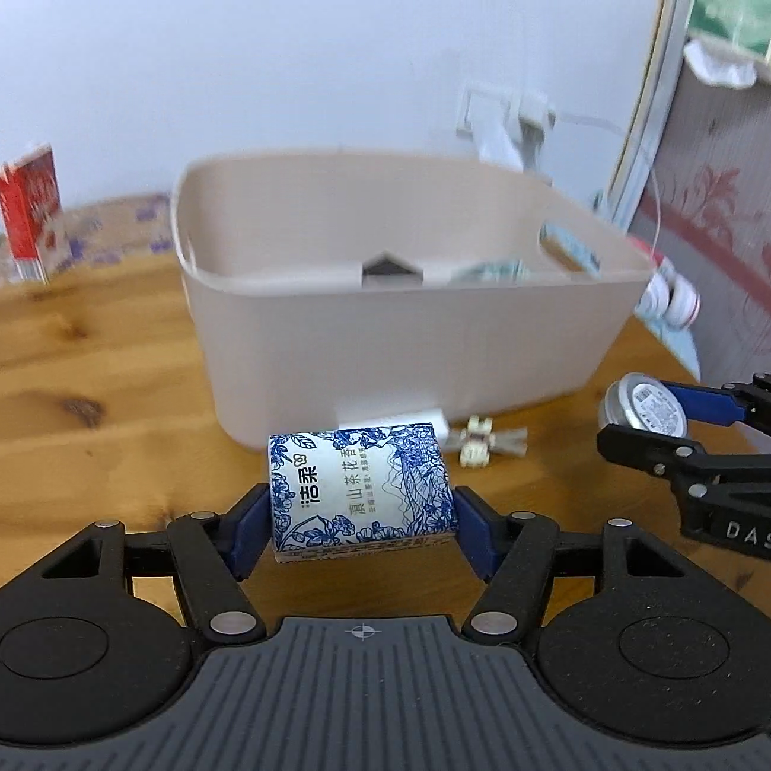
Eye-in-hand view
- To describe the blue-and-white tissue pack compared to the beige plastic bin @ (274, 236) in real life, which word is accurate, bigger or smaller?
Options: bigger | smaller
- smaller
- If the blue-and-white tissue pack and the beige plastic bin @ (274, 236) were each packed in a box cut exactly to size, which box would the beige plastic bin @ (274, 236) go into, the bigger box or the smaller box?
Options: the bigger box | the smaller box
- the bigger box
